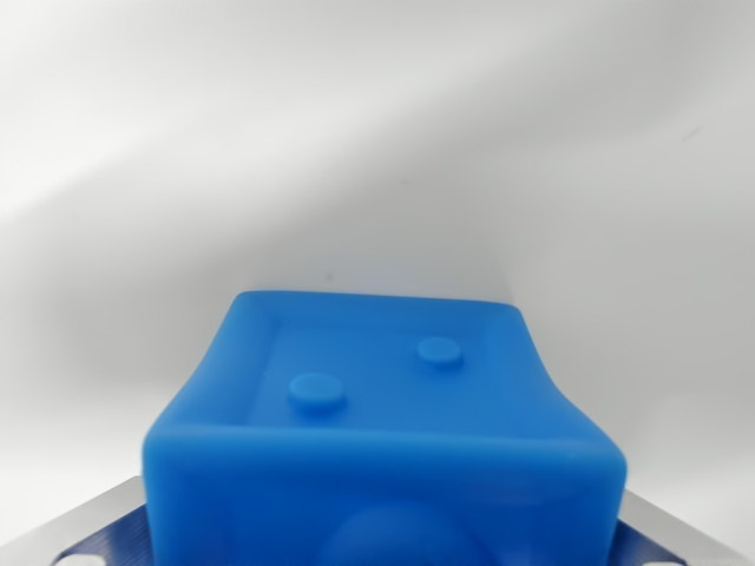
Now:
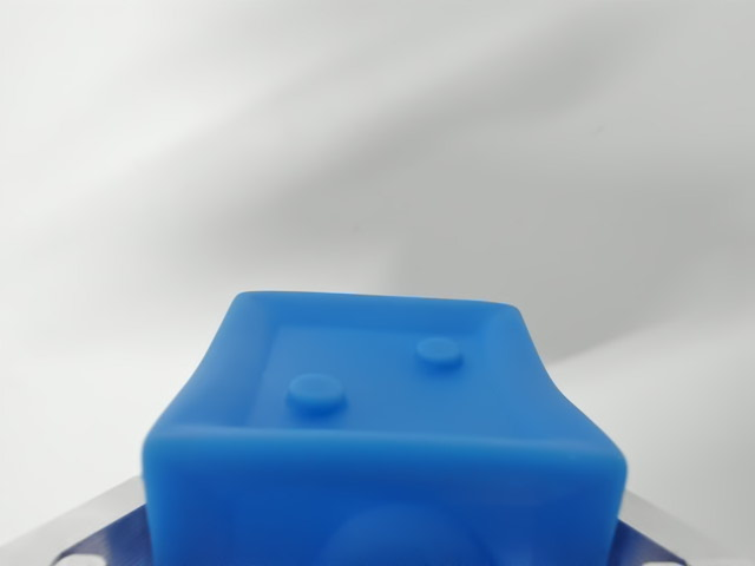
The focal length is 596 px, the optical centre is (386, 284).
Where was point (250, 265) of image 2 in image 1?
[176, 333]
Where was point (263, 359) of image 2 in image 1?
moved
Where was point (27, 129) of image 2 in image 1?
out of view
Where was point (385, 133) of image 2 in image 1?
[373, 138]
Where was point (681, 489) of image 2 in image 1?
out of view
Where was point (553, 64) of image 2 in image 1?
[636, 30]
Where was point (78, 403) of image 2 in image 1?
out of view
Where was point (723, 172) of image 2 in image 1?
out of view
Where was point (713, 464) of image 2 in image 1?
out of view
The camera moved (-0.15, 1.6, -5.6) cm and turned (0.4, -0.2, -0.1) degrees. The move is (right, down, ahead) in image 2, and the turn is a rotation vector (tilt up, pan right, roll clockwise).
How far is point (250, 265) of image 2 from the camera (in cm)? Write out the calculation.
Match in image 1: (176, 333)
Lens distortion: small
Without the rotation = (176, 333) rotated by (-0.4, 0.2, 0.1) degrees = (178, 337)
Parallax in x = 178 - 250 = -72 px
Pixels from centre = 178 - 386 = -208 px
Depth = (focal length * move right - pixels from centre * move ahead) / parallax = (596 * (-0.15) - (-208) * (-5.6)) / (-72) = (-89.4 - 1164.8) / (-72) = -1254.2 / (-72) = 17.4 cm
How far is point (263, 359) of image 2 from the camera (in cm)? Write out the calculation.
Match in image 1: it moved, so can't triangulate
Estimated depth ~ 8.8 cm
